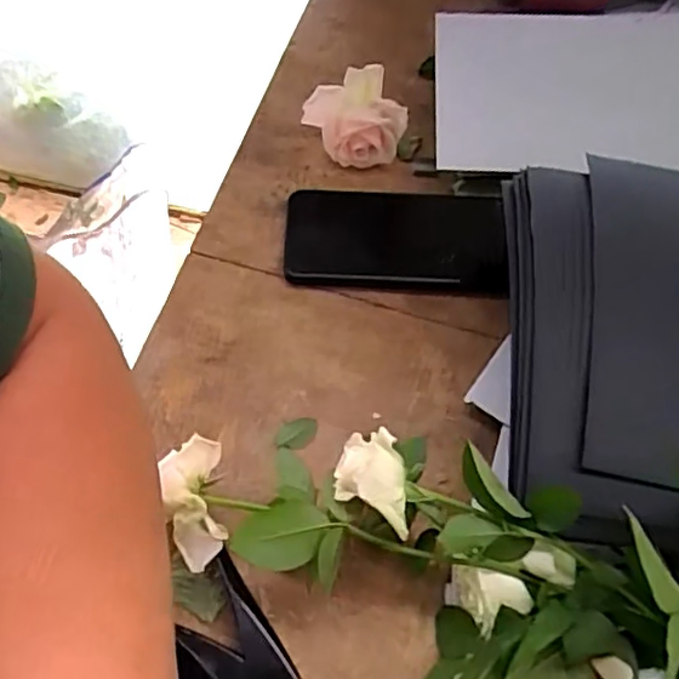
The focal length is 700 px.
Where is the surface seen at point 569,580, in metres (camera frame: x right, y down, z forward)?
(0.112, 0.117, 0.348)

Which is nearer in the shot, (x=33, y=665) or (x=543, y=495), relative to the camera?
(x=33, y=665)

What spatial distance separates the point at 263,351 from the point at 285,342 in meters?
0.01

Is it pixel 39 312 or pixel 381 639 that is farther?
pixel 381 639

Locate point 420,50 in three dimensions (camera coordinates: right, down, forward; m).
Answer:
(0.068, -0.243, 0.586)

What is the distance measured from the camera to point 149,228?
1.44 m

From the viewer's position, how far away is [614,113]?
0.65 meters

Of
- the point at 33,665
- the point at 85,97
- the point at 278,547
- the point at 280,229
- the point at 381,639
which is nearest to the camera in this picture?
the point at 33,665

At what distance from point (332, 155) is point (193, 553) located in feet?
0.97

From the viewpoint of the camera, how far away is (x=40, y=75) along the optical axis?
1.33 metres

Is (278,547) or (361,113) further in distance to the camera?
(361,113)

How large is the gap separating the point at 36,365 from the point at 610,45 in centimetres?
52.6

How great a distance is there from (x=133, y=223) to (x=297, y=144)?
3.066 ft

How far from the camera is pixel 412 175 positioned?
515 mm

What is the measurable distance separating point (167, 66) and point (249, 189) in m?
0.91

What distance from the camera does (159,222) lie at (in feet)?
4.82

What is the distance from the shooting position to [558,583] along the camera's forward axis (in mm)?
346

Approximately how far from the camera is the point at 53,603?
20.0cm

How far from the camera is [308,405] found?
1.405 ft

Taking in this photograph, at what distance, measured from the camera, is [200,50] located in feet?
4.13

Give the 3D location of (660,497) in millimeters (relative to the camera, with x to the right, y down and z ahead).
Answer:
(153, 75, 341)

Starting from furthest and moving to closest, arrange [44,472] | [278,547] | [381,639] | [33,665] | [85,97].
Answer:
[85,97], [381,639], [278,547], [44,472], [33,665]

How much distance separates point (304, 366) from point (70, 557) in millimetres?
242
